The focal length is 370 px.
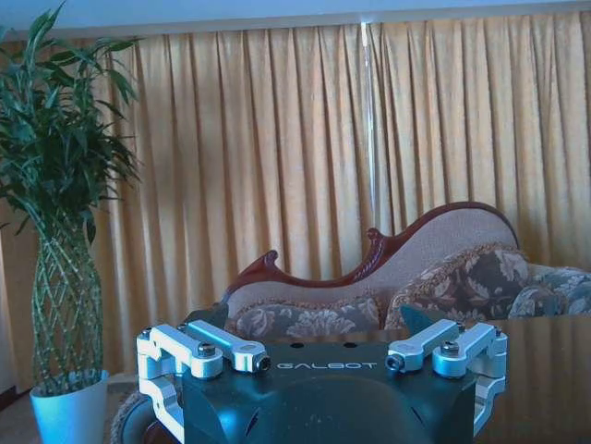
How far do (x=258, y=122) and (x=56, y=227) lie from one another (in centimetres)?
136.8

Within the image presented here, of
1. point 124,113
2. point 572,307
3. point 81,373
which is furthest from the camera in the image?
point 124,113

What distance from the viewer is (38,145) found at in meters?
1.623

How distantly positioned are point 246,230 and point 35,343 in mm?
1310

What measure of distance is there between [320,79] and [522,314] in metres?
1.876

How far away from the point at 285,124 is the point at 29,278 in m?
2.005

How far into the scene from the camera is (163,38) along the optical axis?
245.2cm

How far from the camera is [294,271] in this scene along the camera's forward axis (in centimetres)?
251.0

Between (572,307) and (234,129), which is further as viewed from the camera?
(234,129)

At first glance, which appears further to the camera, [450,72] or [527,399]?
[450,72]

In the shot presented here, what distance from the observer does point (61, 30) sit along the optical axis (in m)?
2.229

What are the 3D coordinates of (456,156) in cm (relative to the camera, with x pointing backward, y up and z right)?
(-259.4, 50.4, 113.7)

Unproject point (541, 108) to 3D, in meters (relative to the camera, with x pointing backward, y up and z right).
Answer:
(-2.610, 0.857, 1.763)

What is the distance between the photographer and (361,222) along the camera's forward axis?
2.516 meters

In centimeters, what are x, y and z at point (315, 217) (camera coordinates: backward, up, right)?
(-252.2, 6.6, 12.4)

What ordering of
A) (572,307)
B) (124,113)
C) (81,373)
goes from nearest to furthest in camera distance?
(572,307)
(81,373)
(124,113)

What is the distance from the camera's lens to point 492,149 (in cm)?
259.0

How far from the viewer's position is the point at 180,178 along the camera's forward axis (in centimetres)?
248.6

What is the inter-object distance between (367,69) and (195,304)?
2.011m

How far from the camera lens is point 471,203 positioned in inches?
79.10

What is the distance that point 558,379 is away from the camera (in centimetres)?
52.4

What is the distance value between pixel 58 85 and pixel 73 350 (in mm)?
1336
